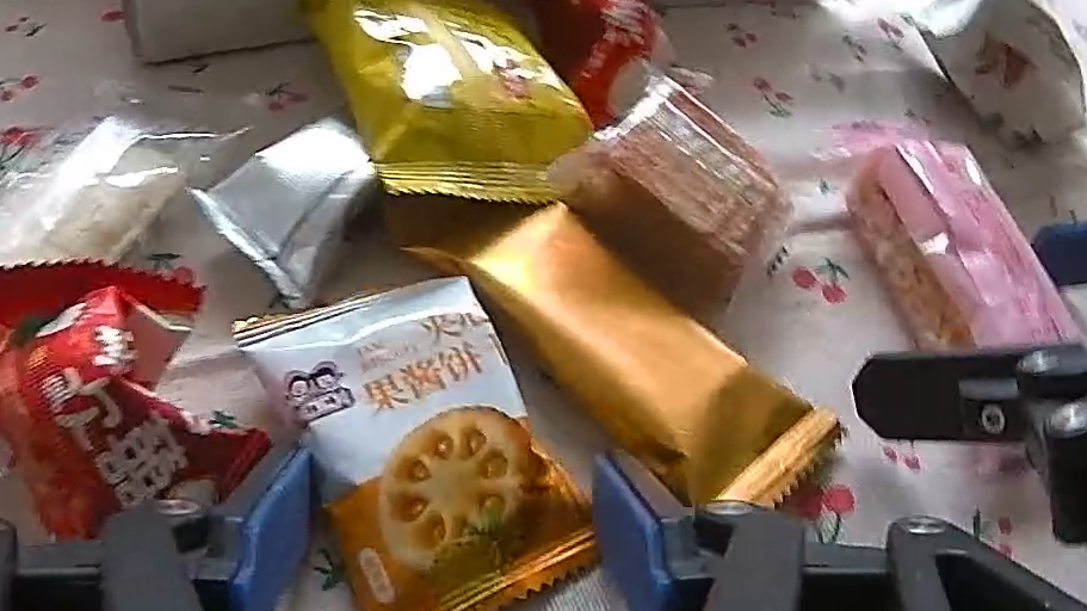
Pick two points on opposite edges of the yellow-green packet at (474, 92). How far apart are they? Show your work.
True size: about 5.9 cm
Edge pixels: (337, 81), (579, 102)
Size in pixels = sqrt((579 - 337)^2 + (102 - 81)^2) = 243 px
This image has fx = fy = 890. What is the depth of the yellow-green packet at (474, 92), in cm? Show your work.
Distance from the camera = focal length * true size / size in pixels = 890 * 5.9 / 243 = 21.6 cm
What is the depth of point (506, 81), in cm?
20.9
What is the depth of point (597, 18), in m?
0.234
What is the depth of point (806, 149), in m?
0.245
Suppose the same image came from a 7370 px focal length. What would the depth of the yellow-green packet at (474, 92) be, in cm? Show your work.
Distance from the camera = focal length * true size / size in pixels = 7370 * 5.9 / 243 = 178.9 cm
